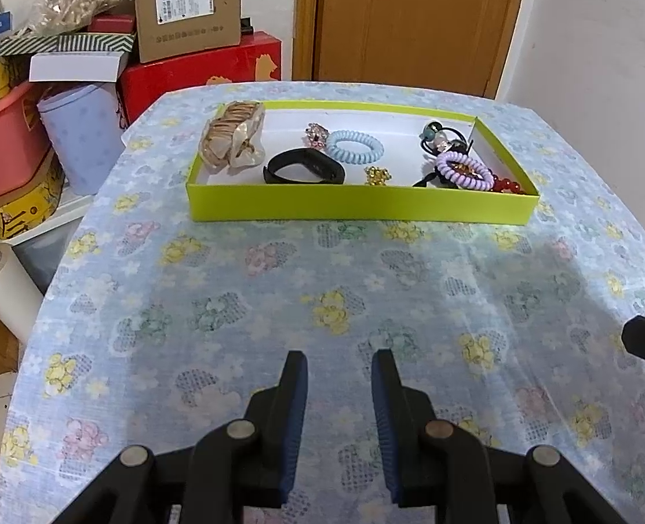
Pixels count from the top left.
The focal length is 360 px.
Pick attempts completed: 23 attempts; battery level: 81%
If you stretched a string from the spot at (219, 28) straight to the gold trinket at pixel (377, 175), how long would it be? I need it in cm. They're about 65.8 cm apart.
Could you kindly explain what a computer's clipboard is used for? A clipboard temporarily holds data that has been copied or cut so it can be pasted elsewhere.
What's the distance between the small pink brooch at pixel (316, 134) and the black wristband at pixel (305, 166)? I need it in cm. About 4.7 cm.
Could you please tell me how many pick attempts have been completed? 23 attempts
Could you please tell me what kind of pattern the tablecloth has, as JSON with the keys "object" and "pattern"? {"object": "tablecloth", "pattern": "floral"}
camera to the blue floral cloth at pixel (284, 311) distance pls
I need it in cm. 20.5 cm from the camera.
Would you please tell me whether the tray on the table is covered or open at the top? The tray is open at the top.
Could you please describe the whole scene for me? A shallow lime-green tray holding hair ties, a black wristband and small pieces of jewellery sits on a table covered with a light blue cloth. Two black gripper fingers reach in from the bottom of the view. Boxes and containers are piled up on the left, and there is a brown door in the background.
